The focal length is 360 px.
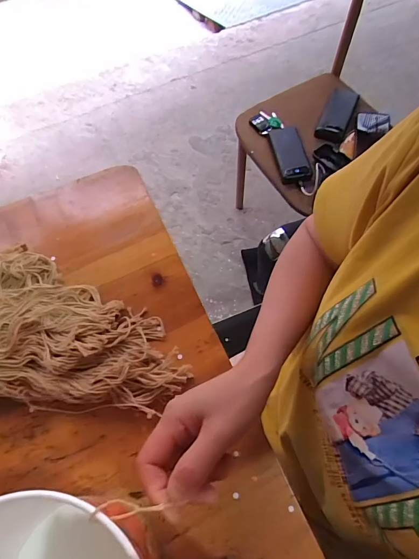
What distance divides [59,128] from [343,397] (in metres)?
1.531

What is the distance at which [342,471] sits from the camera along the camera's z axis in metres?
0.295

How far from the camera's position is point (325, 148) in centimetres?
86.0

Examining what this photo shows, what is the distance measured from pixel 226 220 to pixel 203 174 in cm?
22.5

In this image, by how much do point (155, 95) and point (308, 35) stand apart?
31.84 inches

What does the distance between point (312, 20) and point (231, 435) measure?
2.065 m

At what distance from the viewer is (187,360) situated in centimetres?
38.9

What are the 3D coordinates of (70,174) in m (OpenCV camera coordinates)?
(-0.519, -0.392, 1.329)

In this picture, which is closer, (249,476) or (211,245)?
(249,476)

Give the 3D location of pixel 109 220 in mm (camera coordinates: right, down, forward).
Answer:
(-129, -76, 462)

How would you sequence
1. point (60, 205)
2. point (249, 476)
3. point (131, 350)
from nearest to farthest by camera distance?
point (249, 476)
point (131, 350)
point (60, 205)

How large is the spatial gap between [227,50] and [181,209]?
845 millimetres

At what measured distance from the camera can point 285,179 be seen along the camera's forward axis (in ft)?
2.739

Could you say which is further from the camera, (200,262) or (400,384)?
(200,262)

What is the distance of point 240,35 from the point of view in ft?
5.410

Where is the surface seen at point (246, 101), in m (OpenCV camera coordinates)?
(0.153, -0.738, 1.479)

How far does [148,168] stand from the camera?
1339 millimetres

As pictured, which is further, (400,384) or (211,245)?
(211,245)

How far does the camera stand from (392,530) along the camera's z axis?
252 millimetres

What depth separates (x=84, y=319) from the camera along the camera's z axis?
1.265 ft

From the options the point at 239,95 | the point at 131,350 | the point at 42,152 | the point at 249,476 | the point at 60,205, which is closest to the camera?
the point at 249,476

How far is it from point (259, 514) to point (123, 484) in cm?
13.2

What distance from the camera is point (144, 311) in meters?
0.410
